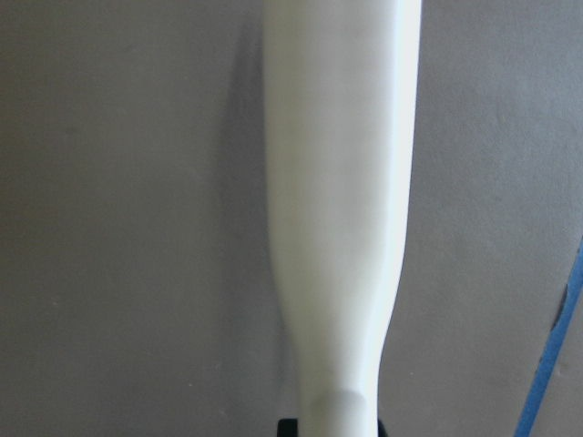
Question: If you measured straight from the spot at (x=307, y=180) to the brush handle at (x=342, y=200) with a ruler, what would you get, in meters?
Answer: About 0.012 meters, straight-line.

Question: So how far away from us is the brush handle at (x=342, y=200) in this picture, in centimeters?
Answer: Its depth is about 11.9 centimeters.

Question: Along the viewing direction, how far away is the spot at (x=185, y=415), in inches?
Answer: Maybe 9.3 inches.

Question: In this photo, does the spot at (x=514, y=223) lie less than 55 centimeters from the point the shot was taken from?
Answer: Yes

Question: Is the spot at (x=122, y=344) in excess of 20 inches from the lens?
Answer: No

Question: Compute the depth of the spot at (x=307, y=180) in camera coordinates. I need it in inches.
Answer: Looks like 4.7 inches.

